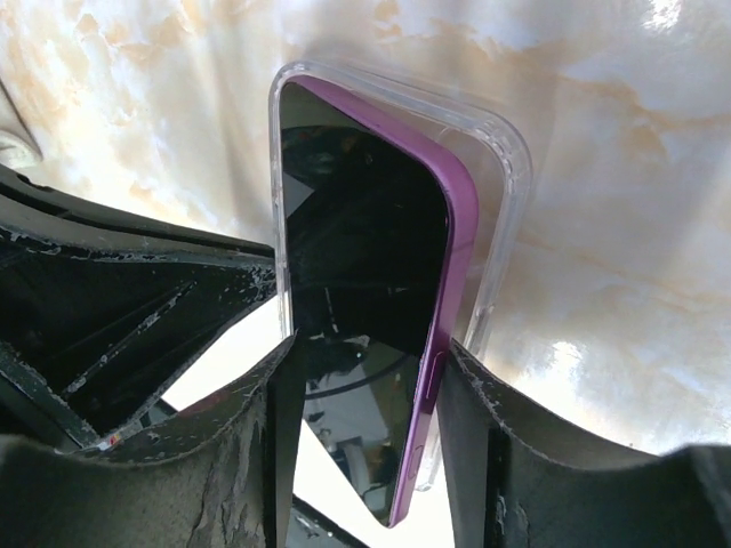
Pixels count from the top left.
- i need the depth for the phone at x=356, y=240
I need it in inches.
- roughly 5.3 inches
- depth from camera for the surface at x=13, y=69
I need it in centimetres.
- roughly 24.7 centimetres
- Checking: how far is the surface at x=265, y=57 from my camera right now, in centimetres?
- roughly 14.6 centimetres
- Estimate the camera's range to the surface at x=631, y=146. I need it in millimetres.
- roughly 99 millimetres
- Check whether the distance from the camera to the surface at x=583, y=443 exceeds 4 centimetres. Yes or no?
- yes
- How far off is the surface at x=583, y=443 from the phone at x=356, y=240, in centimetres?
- roughly 8.1 centimetres
